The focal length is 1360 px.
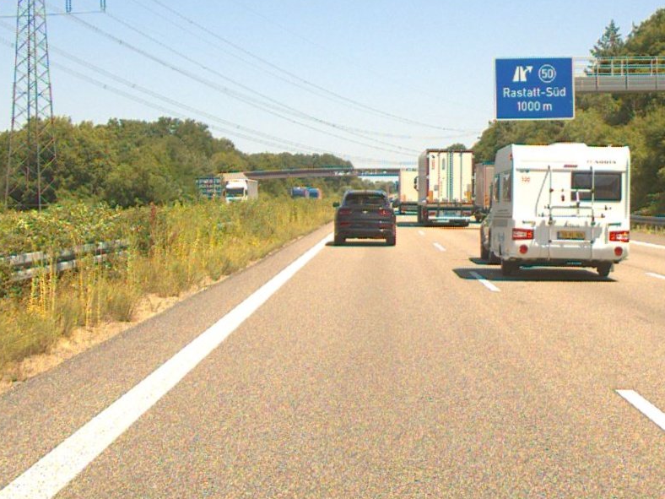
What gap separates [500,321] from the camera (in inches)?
663

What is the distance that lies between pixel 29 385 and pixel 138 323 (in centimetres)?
578

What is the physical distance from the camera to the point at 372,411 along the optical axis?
9547 mm

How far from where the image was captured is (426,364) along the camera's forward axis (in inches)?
494

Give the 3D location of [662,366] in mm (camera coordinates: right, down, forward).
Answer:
(3032, 1019, 12416)

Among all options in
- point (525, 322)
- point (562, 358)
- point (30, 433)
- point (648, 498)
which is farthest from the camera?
point (525, 322)

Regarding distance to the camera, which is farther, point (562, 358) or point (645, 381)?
point (562, 358)

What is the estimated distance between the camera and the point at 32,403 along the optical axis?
33.6ft

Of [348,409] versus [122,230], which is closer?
[348,409]

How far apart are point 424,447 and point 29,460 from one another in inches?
92.0

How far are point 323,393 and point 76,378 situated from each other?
7.57 ft

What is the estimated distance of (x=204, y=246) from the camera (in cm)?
2867

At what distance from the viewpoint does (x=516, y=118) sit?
6752cm

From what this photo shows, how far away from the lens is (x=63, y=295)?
57.8ft

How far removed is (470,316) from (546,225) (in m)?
7.23

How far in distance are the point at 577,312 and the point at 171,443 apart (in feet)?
34.7

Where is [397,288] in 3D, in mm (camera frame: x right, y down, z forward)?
(1095, 620, 22757)

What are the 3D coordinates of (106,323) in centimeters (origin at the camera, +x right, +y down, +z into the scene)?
(-263, 82, 1614)

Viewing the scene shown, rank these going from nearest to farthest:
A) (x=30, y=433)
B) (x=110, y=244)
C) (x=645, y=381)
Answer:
(x=30, y=433) < (x=645, y=381) < (x=110, y=244)

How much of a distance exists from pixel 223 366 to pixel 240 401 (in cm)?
209

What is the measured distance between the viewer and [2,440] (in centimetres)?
865

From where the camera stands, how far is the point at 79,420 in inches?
373

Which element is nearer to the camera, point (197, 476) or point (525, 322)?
point (197, 476)
